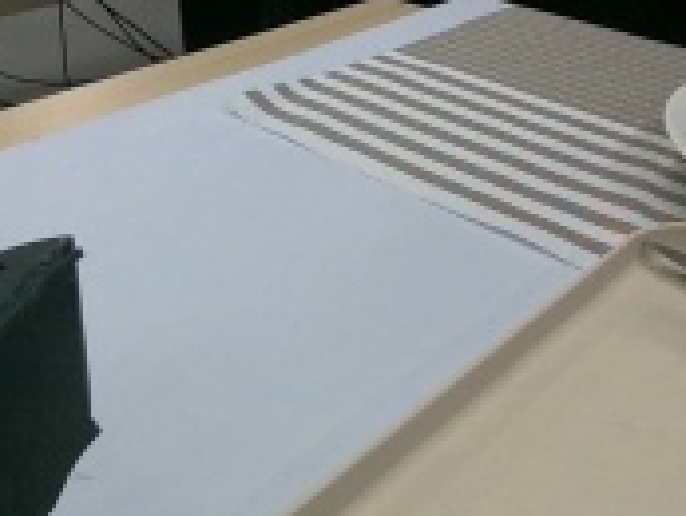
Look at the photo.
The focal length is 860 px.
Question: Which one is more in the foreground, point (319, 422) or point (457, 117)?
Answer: point (319, 422)

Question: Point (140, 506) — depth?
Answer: around 0.254m

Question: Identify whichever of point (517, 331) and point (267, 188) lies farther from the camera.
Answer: point (267, 188)

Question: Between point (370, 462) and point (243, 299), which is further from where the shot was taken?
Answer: point (243, 299)

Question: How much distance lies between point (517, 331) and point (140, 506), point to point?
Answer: around 0.141m

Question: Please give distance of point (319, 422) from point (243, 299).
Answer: around 0.074m

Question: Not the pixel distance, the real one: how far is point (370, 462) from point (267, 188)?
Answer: around 0.194m

